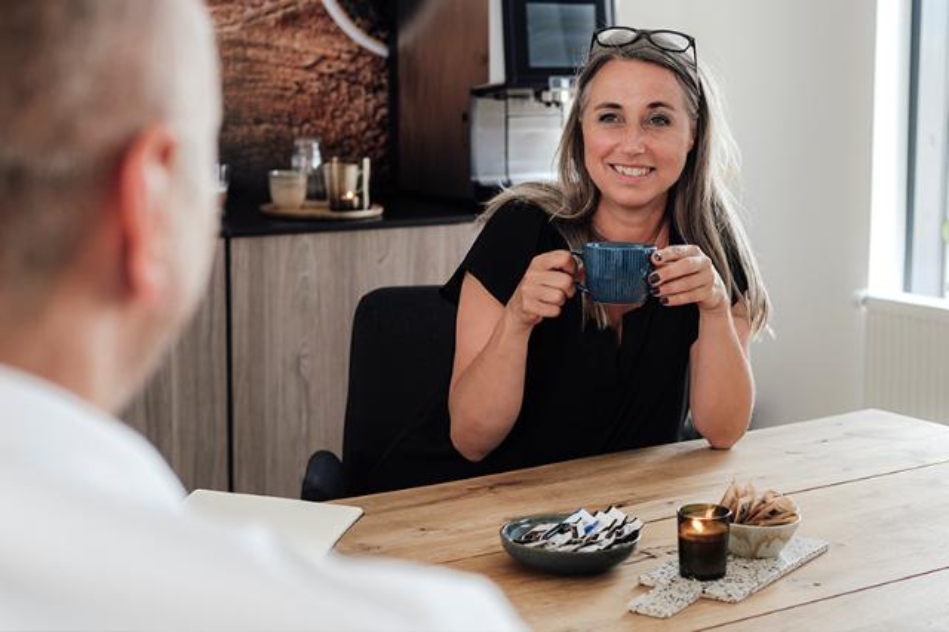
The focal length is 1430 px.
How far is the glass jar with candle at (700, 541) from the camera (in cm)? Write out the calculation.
Edge pixels: (704, 502), (704, 581)
True span ≈ 8.7 cm
Span in the image = 581 - 502 = 79 px
Distance = focal length * true span / span in the image = 1430 * 8.7 / 79 = 157.5 cm
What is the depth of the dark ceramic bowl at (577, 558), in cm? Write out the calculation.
Edge pixels: (501, 543), (638, 543)
True span ≈ 15.2 cm
Span in the image = 638 - 501 = 137 px
Distance = focal length * true span / span in the image = 1430 * 15.2 / 137 = 158.7 cm
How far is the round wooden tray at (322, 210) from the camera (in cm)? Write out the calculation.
Edge pixels: (260, 209), (383, 211)
True span ≈ 31.6 cm
Span in the image = sqrt((383 - 260)^2 + (211 - 209)^2) = 123 px
Distance = focal length * true span / span in the image = 1430 * 31.6 / 123 = 367.4 cm
